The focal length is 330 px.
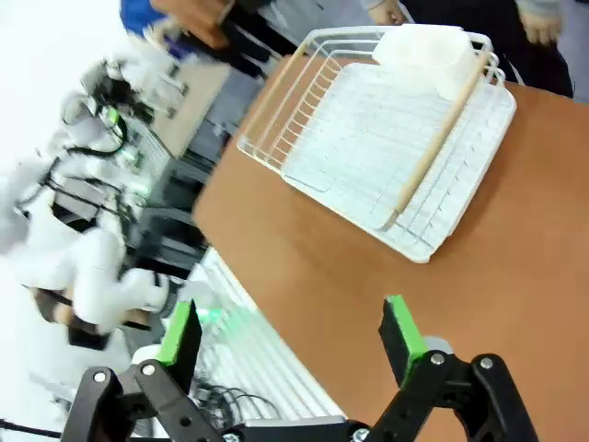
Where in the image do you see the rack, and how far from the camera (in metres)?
(386, 148), 0.584 metres

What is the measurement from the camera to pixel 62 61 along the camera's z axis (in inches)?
109.18

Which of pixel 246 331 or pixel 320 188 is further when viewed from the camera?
pixel 246 331

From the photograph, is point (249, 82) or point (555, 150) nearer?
point (555, 150)

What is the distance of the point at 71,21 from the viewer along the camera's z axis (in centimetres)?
259.7

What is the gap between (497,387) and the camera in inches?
3.28

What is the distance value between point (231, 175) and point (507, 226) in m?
0.74

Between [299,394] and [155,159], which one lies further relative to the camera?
[155,159]

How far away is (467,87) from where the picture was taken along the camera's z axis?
340 mm

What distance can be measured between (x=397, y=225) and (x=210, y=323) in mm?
660

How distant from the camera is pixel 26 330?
6.470ft

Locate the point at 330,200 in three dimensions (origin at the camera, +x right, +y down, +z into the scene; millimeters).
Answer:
(69, -52, 640)

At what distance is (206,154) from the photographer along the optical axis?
191.8cm

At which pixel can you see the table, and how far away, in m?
[515,277], 0.362 m

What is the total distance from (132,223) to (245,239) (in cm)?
136.8

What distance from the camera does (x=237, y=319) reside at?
87.2cm

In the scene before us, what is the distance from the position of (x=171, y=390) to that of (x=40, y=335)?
2943mm

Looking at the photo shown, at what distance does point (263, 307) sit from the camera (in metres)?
0.68

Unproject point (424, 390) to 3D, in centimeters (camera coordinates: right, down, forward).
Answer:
(4.0, 5.1, 9.0)
